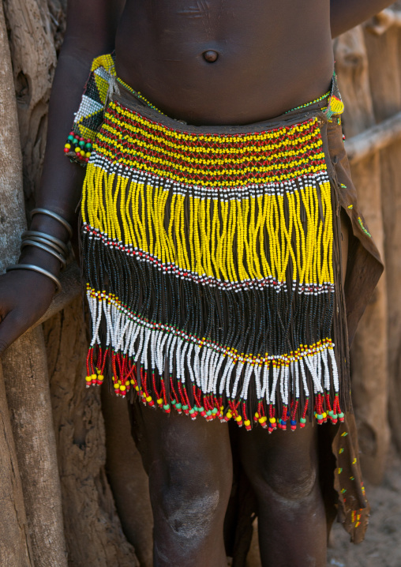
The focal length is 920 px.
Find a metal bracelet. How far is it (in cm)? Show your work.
Pixel: (38, 271)
Opposite edges: (9, 266), (61, 284)
Size in pixels = sqrt((61 - 9)^2 + (284 - 266)^2) = 55 px
Real size: about 6.5 cm
Depth = focal length * real size / size in pixels = 920 * 6.5 / 55 = 108.7 cm
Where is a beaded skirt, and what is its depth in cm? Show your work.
Pixel: (213, 258)
Opposite edges: (109, 56), (286, 426)
Size in pixels = sqrt((286 - 109)^2 + (426 - 56)^2) = 410 px
Real size: about 48.6 cm
Depth = focal length * real size / size in pixels = 920 * 48.6 / 410 = 109.1 cm
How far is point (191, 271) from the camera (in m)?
1.087
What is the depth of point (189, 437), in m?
1.124
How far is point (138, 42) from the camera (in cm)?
108.1
